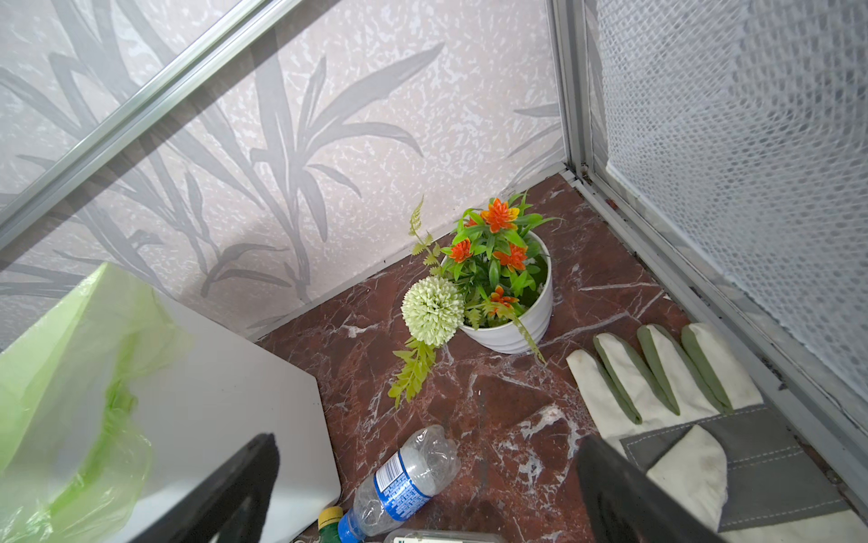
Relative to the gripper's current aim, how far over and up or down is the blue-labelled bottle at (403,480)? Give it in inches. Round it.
1 left, then 10 down
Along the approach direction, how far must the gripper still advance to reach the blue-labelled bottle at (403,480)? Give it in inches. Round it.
5
